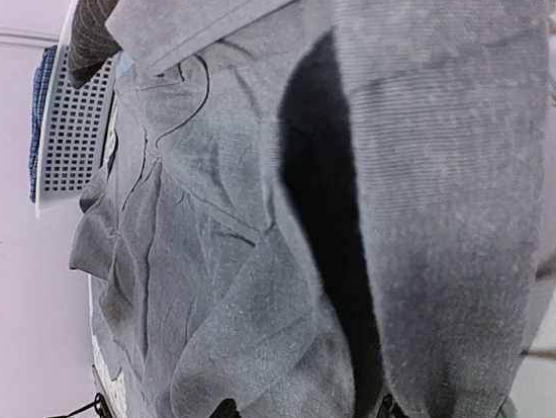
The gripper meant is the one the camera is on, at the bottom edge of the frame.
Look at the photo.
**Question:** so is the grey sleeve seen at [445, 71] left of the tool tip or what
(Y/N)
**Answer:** N

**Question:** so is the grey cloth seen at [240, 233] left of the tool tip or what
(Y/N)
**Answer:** Y

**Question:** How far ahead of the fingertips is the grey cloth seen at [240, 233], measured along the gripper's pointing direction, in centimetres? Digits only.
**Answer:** 6.8

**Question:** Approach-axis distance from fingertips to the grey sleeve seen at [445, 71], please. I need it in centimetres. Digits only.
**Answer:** 2.0

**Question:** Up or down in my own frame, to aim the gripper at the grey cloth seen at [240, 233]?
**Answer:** up

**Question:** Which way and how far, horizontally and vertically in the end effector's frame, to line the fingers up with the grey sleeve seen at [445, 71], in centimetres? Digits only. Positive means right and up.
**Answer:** 3.3, 9.2

